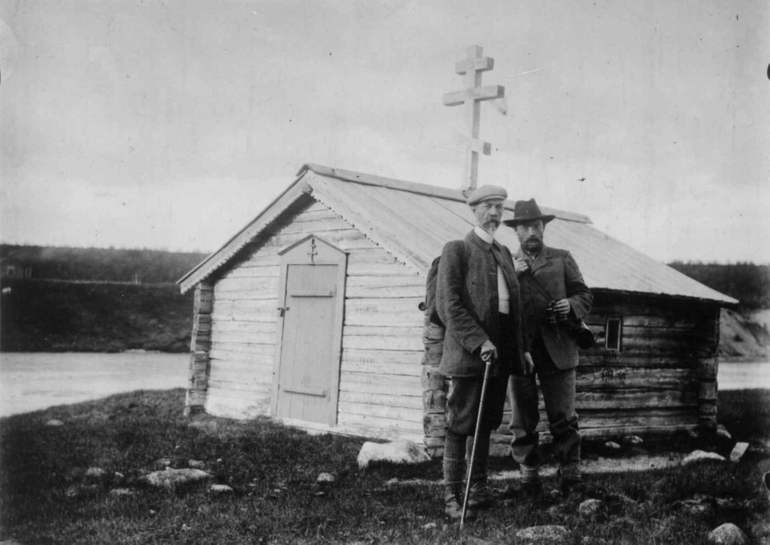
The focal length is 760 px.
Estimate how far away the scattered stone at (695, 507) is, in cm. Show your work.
Endpoints: (682, 508), (712, 505)
Physical size ≈ 22.1 cm
Size in pixels = √((712 - 682)² + (508 - 505)²) = 30 px
Depth = focal length · physical size / size in pixels = 760 · 22.1 / 30 = 559.9 cm
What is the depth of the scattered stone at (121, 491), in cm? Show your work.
Endpoints: (109, 492), (132, 491)
Physical size ≈ 19.4 cm
Size in pixels = √((132 - 109)² + (492 - 491)²) = 23 px
Depth = focal length · physical size / size in pixels = 760 · 19.4 / 23 = 641.0 cm
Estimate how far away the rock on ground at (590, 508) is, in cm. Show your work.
Endpoints: (577, 511), (603, 503)
Physical size ≈ 19.9 cm
Size in pixels = √((603 - 577)² + (511 - 503)²) = 27 px
Depth = focal length · physical size / size in pixels = 760 · 19.9 / 27 = 560.1 cm
